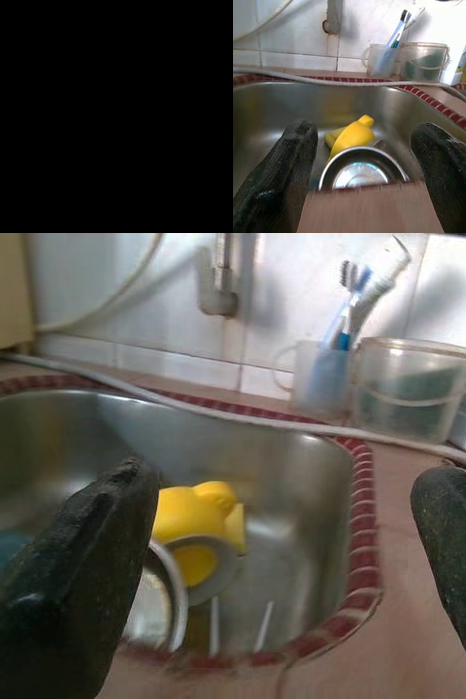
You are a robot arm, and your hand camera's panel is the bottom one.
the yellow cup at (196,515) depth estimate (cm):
37
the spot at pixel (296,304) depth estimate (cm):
47
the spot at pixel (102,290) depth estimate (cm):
54
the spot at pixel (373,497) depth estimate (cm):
29
